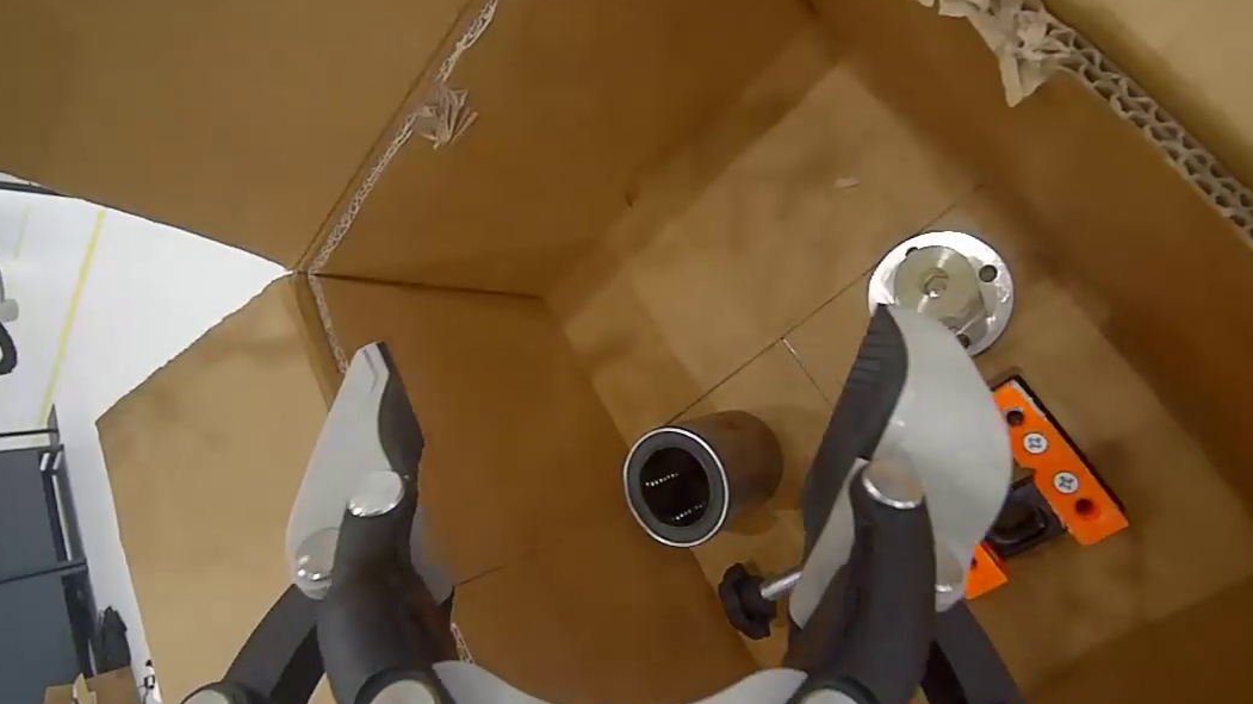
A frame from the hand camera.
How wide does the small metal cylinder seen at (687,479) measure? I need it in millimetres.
~43 millimeters
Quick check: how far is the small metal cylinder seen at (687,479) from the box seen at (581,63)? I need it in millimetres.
~176 millimeters
